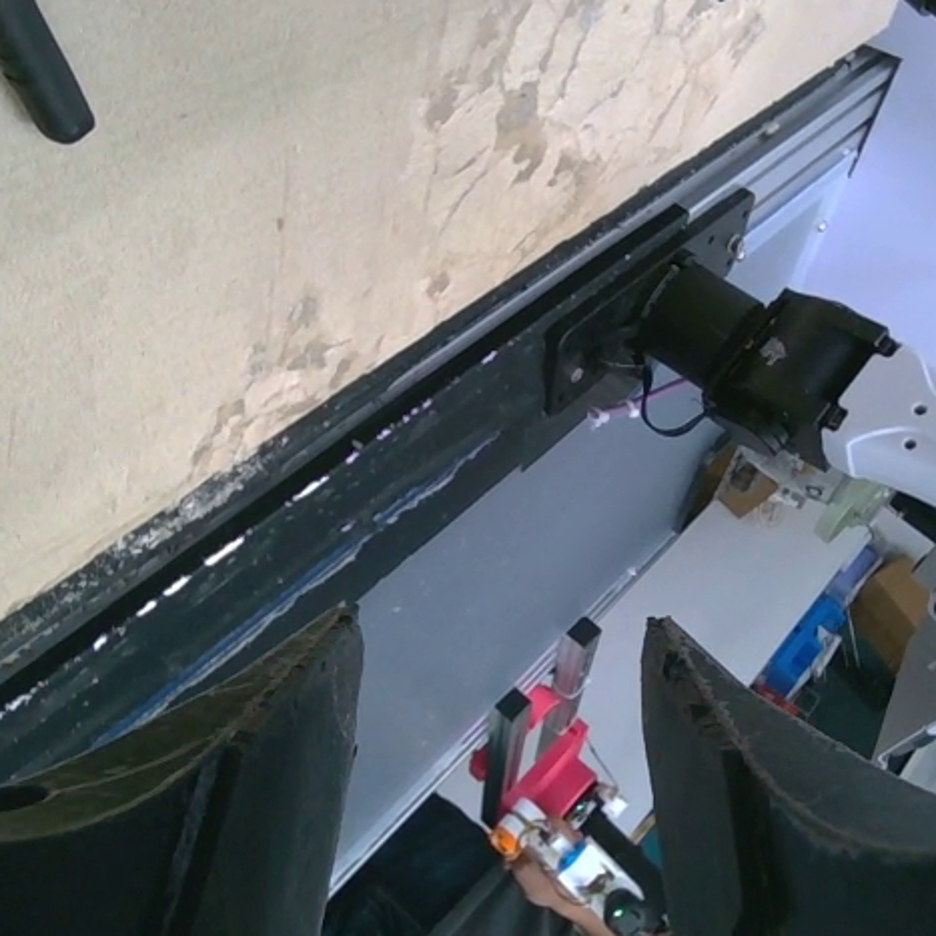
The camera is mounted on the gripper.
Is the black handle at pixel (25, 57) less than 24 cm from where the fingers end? yes
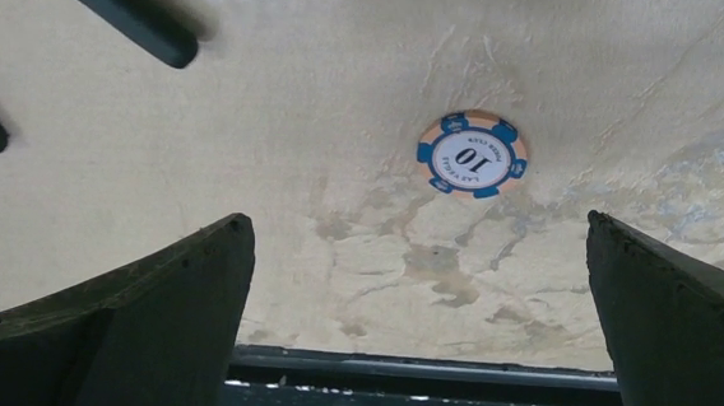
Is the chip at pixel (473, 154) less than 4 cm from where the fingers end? no
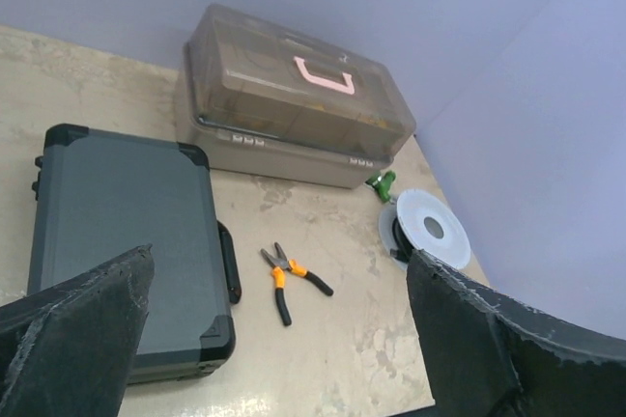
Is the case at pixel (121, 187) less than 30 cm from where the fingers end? no
